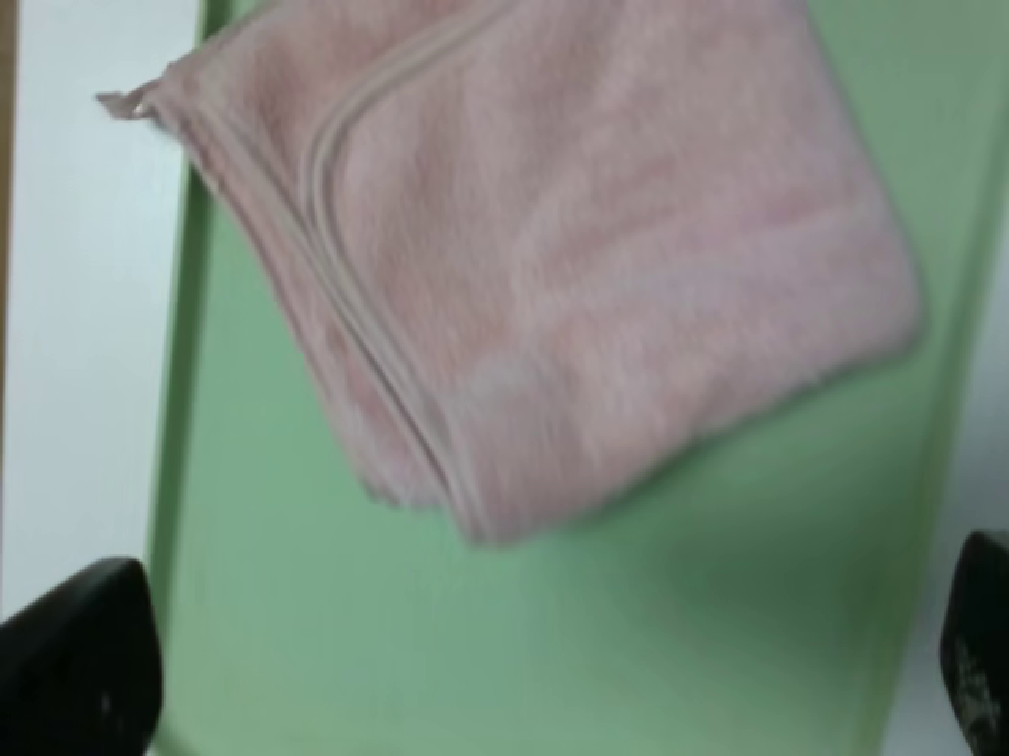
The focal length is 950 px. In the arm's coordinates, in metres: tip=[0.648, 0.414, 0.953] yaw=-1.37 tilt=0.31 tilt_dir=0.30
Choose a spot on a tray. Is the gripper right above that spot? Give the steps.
Tray: pixel (722, 615)
Spot straight below the gripper: (539, 417)
Gap right in the image ≈ 0.067 m
Gap up in the image ≈ -0.077 m
Image right, in the arm's axes = (cos(yaw), sin(yaw)) = (cos(-1.37), sin(-1.37)) = (0.199, -0.980)
Image up, in the arm's axes = (-sin(yaw), cos(yaw)) = (0.980, 0.199)
Move = gap right * image right + gap up * image up = 0.067 * (0.199, -0.980) + (-0.077) * (0.980, 0.199) = (-0.062, -0.081) m
New position = tip + move = (0.648, 0.414) + (-0.062, -0.081) = (0.586, 0.333) m
Length of the move = sqrt((-0.062)^2 + (-0.081)^2) = 0.102 m
Lined up (within 0.02 m)? 0.102 >= 0.02, so no
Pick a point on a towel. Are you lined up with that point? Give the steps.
Towel: pixel (562, 235)
Spot straight below the gripper: (539, 417)
Gap right in the image ≈ 0.008 m
Gap up in the image ≈ 0.059 m
Image right, in the arm's axes = (cos(yaw), sin(yaw)) = (cos(-1.37), sin(-1.37)) = (0.199, -0.980)
Image up, in the arm's axes = (-sin(yaw), cos(yaw)) = (0.980, 0.199)
Move = gap right * image right + gap up * image up = 0.008 * (0.199, -0.980) + 0.059 * (0.980, 0.199) = (0.059, 0.004) m
New position = tip + move = (0.648, 0.414) + (0.059, 0.004) = (0.707, 0.418) m
Length of the move = sqrt(0.059^2 + 0.004^2) = 0.059 m
Lined up (within 0.02 m)? 0.059 >= 0.02, so no
